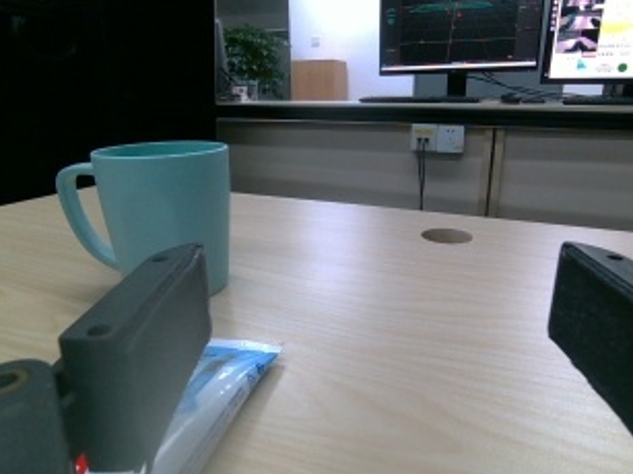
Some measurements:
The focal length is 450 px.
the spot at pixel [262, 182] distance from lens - 177cm
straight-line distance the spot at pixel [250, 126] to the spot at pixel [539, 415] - 164cm
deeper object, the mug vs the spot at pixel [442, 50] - The spot at pixel [442, 50]
